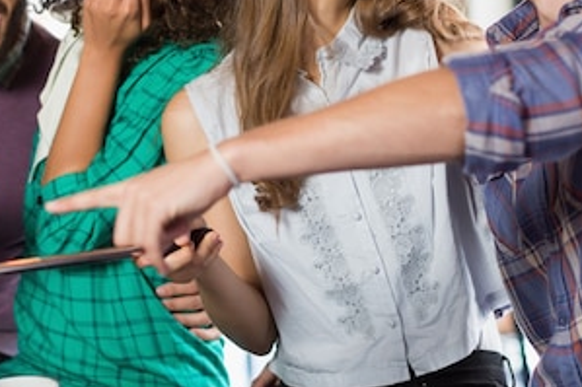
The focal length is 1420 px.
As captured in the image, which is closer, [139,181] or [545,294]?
[139,181]

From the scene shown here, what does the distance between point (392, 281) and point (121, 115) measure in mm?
567

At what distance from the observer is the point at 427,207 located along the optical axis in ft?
7.34

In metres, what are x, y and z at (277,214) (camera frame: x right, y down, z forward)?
(-0.02, 0.03, 2.27)

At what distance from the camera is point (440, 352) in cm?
224

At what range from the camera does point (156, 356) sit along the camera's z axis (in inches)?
94.1

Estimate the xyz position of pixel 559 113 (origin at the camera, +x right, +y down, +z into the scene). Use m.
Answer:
(0.27, -0.08, 1.42)

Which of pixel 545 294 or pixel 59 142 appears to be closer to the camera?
pixel 545 294

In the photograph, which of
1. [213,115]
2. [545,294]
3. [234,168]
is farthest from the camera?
[213,115]

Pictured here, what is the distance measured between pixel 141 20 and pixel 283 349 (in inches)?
23.9

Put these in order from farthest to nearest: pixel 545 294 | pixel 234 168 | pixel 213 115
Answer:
pixel 213 115 > pixel 545 294 > pixel 234 168

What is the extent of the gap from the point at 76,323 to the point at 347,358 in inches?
18.6

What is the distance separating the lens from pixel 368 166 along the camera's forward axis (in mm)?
1423

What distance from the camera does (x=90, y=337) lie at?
2.38 meters

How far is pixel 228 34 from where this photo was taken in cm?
241

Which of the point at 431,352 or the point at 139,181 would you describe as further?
the point at 431,352

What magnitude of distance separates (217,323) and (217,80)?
0.41 metres

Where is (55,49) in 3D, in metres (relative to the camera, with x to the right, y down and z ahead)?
(-0.47, -0.29, 2.85)

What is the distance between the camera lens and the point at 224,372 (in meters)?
2.55

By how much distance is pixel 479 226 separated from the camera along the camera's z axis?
2.31 meters

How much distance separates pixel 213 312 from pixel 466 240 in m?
0.43

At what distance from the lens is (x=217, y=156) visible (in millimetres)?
1440

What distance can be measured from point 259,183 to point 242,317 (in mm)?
214
